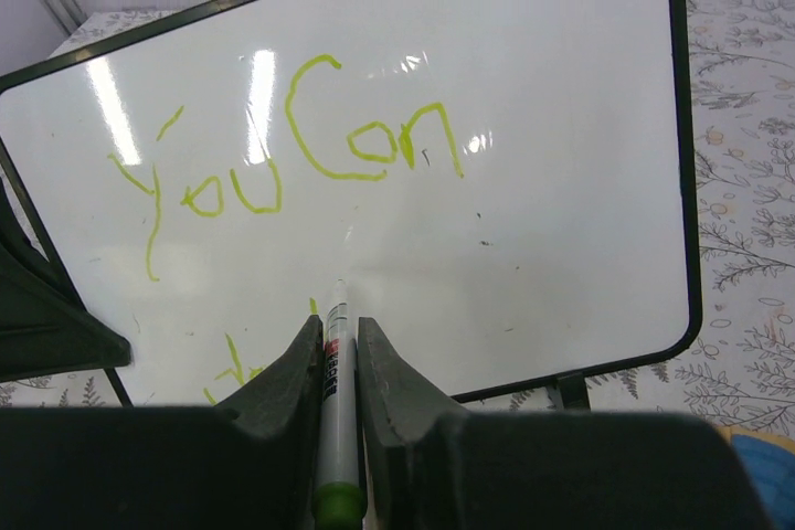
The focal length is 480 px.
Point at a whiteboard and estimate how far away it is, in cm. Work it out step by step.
Position in the image: (417, 148)
Edges: (27, 208), (689, 185)
Apparent span = √((689 - 27)² + (208 - 185)²) = 662 px
Real span ≈ 30.5 cm
Depth = focal length · real span / apparent span = 480 · 30.5 / 662 = 22.1 cm
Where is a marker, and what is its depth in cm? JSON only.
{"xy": [339, 499], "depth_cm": 7.8}
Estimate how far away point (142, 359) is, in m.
0.26
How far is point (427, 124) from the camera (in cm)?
20.3
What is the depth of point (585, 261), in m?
0.22
